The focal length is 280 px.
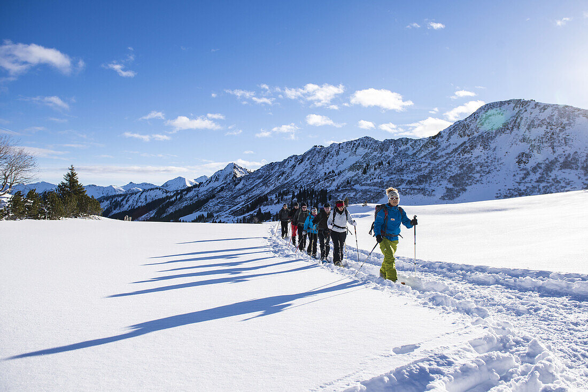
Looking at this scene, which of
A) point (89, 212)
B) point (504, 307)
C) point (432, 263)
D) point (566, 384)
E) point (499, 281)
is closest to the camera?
point (566, 384)

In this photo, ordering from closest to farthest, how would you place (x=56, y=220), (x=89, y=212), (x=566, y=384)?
(x=566, y=384)
(x=56, y=220)
(x=89, y=212)

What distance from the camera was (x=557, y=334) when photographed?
14.2 ft

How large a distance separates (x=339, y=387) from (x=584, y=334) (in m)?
4.28

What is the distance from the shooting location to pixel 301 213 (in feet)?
46.4

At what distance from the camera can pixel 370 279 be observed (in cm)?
788

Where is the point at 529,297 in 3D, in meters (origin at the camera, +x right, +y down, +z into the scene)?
(4.94, 2.14, 5.86)

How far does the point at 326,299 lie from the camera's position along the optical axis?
5.89 metres

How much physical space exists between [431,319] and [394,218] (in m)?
3.45

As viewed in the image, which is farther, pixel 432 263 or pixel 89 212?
pixel 89 212

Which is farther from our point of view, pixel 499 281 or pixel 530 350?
pixel 499 281

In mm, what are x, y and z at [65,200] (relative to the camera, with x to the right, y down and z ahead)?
(-28977, 576, 35438)

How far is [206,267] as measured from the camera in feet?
30.4

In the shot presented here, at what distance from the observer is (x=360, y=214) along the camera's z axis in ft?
112

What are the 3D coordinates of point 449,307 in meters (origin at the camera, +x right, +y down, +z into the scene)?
(3.09, 2.21, 5.54)

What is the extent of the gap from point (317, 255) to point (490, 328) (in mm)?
8916

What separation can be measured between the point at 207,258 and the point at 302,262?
387cm

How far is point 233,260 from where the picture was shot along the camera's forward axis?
35.4 feet

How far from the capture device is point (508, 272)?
729 centimetres

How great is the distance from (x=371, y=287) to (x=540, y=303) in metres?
3.30

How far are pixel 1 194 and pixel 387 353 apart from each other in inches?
1523

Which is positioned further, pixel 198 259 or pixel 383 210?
pixel 198 259

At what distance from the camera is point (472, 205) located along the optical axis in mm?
32906
